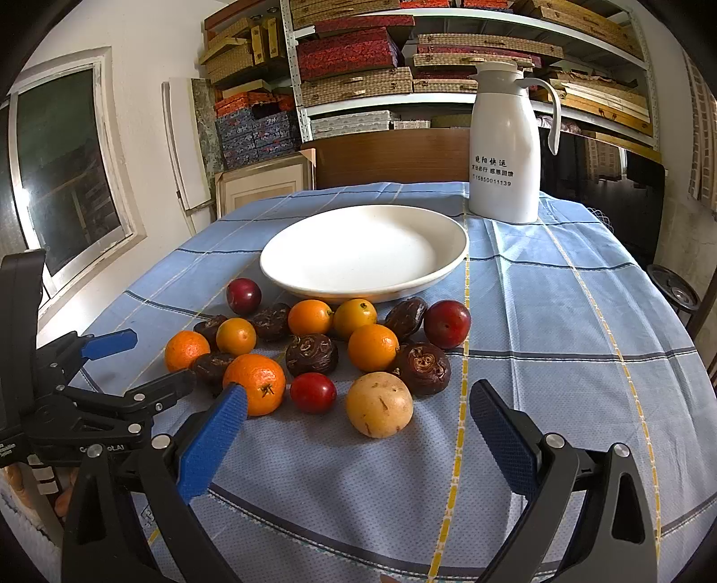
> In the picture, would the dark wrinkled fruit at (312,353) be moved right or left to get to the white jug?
Right.
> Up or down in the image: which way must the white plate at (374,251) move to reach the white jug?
Up.
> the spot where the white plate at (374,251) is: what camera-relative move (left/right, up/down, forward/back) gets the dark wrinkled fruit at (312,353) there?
Right: 55 millimetres, up: 107 millimetres, forward: 155 millimetres.
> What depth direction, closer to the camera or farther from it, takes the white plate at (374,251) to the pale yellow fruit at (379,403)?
Closer.
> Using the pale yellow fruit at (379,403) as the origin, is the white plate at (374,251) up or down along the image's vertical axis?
Up.
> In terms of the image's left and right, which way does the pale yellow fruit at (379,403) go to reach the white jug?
Right.
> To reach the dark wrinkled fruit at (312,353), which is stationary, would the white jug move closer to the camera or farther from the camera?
Closer.
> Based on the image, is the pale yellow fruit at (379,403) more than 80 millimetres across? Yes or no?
No.
